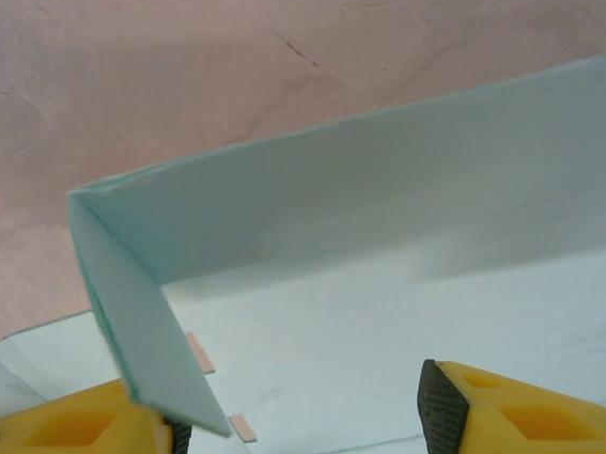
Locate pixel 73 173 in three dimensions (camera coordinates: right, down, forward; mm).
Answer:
(-134, -31, 241)

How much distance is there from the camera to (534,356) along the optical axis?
16.3 centimetres

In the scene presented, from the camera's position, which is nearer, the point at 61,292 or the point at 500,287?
the point at 500,287

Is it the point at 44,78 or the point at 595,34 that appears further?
the point at 44,78

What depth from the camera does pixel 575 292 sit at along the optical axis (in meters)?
0.149

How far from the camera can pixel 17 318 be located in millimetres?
291

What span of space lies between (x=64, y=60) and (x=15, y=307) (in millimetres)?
175

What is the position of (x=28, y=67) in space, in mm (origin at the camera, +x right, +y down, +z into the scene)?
(-157, -91, 237)

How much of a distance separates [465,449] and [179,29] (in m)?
0.202

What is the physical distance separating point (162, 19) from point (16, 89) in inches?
4.43

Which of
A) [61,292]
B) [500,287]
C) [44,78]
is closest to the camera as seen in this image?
[500,287]

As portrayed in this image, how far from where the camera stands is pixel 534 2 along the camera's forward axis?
145 millimetres

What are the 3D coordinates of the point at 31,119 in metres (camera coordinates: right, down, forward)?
(-0.160, -0.064, 0.244)

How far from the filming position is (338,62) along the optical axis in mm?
174

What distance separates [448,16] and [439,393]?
0.448 ft

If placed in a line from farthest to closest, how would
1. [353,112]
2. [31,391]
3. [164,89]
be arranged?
[164,89] > [353,112] > [31,391]

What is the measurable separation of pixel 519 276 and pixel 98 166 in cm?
21.5

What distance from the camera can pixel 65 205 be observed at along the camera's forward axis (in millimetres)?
250

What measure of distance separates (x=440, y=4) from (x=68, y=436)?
17.2 centimetres

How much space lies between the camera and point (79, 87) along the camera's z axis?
22.6 cm

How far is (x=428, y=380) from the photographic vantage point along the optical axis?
8.7 cm

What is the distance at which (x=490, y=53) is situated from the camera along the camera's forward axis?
0.154m

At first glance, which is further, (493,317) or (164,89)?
(164,89)
